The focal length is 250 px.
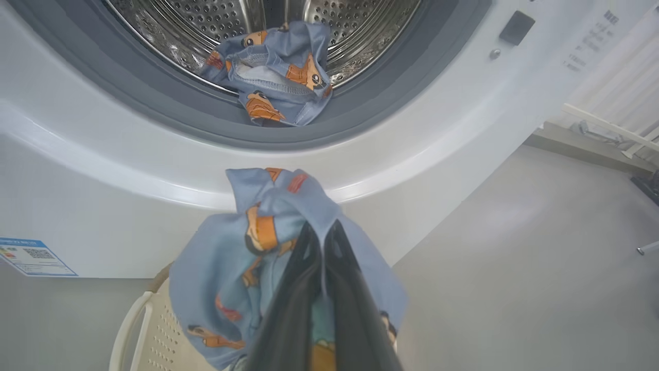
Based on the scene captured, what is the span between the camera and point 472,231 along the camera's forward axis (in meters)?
0.77

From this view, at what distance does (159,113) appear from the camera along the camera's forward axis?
210mm

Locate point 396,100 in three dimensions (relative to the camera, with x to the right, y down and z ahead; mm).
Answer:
(60, -94, 234)

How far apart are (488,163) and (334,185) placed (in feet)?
0.61

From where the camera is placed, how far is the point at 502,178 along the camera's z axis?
105.8 centimetres

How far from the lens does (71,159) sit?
210 millimetres

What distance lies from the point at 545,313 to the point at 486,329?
0.764 ft

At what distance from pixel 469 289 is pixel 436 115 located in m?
0.52

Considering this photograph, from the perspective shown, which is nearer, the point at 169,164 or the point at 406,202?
the point at 169,164

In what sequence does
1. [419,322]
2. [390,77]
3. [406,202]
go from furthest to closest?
[419,322], [406,202], [390,77]

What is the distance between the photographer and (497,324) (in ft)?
1.88

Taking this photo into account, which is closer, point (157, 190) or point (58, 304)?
point (157, 190)

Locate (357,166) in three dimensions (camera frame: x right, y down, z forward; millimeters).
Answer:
(29, -38, 291)

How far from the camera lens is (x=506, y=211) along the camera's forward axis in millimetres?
903

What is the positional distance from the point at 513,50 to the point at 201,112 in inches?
11.01

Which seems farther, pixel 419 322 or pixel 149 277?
pixel 419 322

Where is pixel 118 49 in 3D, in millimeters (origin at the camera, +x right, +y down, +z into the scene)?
(-172, -121, 189)

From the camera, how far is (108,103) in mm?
195

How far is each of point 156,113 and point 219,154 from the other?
0.06m

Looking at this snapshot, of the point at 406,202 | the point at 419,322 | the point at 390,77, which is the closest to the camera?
the point at 390,77

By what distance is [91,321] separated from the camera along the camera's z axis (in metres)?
0.35

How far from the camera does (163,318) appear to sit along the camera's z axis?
1.038ft

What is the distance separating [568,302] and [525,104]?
773 millimetres
